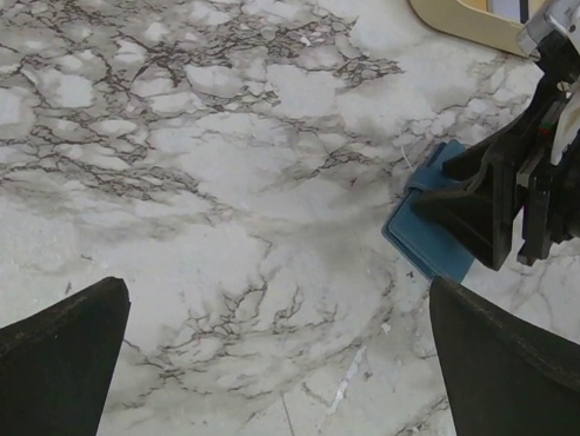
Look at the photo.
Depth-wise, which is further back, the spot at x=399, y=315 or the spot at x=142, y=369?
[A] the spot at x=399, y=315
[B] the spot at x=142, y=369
[A]
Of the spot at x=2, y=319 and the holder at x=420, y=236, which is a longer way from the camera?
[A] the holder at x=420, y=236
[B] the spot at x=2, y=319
[A]
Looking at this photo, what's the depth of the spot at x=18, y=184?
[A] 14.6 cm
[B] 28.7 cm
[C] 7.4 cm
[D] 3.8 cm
[B]
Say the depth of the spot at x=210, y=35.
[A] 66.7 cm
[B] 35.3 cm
[B]
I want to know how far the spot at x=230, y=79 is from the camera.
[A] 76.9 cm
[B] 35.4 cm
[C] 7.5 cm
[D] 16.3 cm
[B]
